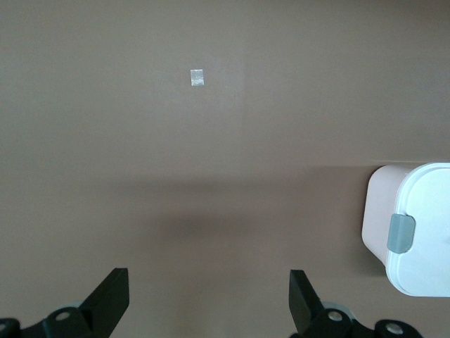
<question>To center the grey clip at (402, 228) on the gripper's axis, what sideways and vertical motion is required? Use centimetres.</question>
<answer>29.4 cm to the right, then 5.3 cm down</answer>
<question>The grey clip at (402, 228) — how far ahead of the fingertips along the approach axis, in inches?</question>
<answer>10.7 in</answer>
